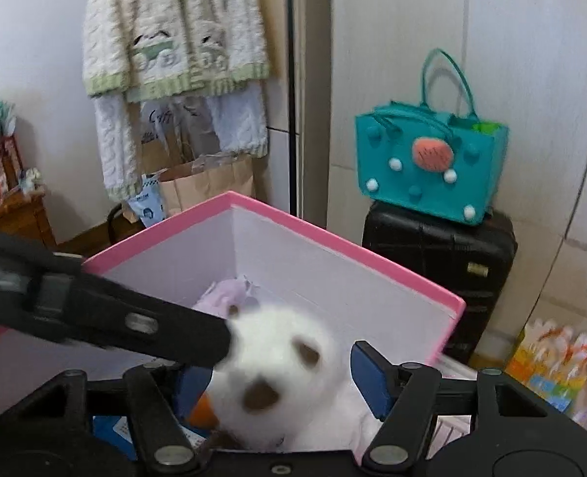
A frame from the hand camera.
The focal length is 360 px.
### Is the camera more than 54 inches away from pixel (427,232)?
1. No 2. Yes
1

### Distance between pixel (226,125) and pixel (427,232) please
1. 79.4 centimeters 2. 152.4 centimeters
1

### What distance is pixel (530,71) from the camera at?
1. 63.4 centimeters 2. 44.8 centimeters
1

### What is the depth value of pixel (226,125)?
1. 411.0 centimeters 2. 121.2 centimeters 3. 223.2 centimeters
2

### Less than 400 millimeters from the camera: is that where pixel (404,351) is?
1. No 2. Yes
2

